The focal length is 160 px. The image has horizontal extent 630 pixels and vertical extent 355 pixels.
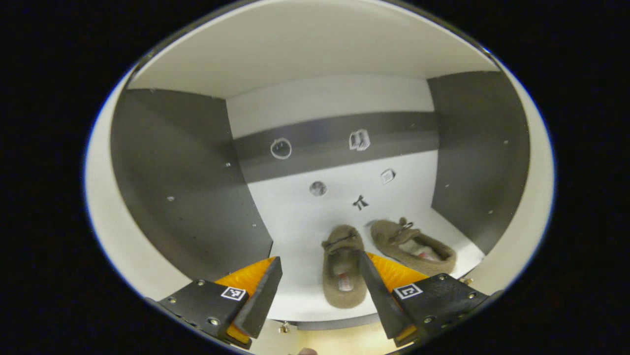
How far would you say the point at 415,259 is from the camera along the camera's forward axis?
8.34 inches

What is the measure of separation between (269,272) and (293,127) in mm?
303

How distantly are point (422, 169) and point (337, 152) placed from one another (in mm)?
238

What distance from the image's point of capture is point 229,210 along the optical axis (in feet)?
0.84

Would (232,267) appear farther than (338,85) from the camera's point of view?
No

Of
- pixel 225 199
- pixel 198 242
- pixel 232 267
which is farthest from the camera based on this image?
pixel 225 199

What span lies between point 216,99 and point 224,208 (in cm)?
25.2

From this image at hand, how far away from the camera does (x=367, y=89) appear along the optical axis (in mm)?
282

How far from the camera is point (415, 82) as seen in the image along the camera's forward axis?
261 mm

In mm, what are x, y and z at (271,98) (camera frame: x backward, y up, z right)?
(-292, 201, -99)

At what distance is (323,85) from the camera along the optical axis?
0.28 m

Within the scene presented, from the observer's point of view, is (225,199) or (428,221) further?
(428,221)

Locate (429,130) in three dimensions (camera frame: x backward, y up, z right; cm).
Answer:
(-30.9, 14.1, 29.1)

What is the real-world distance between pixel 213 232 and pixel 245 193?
0.518ft

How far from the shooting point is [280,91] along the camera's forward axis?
0.29m

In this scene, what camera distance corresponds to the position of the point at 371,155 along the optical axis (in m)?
0.34

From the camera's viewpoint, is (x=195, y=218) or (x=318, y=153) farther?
(x=318, y=153)

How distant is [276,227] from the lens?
0.41 m

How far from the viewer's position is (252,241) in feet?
1.01

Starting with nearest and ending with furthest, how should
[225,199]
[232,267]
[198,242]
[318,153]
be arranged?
[198,242], [232,267], [225,199], [318,153]

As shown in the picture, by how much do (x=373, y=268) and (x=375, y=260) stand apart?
0.02m

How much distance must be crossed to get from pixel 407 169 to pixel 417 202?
129mm

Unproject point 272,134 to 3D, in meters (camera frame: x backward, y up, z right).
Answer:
(-0.324, 0.111, -0.096)
